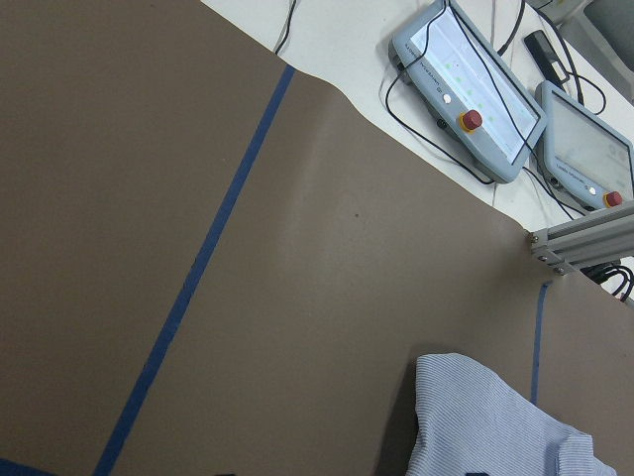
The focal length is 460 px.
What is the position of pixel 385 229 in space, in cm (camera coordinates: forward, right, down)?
(47.4, 7.0, -1.1)

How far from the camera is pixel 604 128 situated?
0.96m

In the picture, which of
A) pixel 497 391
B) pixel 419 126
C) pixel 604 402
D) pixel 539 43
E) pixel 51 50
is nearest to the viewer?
pixel 51 50

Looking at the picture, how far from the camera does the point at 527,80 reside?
0.92 m

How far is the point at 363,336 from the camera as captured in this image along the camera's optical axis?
423 millimetres

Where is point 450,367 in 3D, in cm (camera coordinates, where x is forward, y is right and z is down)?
(46.1, 13.3, 12.7)

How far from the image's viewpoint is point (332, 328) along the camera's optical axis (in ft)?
1.34

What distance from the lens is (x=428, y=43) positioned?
2.405 ft

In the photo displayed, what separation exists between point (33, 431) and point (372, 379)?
0.26m

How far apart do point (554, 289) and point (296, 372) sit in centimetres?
38.7

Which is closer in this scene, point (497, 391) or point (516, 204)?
point (497, 391)

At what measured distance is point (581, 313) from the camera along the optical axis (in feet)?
1.99

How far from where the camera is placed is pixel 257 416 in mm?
352

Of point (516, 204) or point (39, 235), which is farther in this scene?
point (516, 204)

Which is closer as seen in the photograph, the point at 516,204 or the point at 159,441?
the point at 159,441

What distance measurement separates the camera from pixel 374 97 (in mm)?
681

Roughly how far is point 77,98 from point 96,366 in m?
0.20

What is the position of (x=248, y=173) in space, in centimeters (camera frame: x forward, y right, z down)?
(40.9, -6.2, -6.0)

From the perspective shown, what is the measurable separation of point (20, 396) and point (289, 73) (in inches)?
14.08

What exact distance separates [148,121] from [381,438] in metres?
0.33

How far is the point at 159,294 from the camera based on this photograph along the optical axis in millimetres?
342

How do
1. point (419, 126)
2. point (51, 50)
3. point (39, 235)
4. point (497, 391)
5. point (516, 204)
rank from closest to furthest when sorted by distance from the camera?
point (39, 235)
point (51, 50)
point (497, 391)
point (419, 126)
point (516, 204)

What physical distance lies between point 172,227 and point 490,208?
0.39m
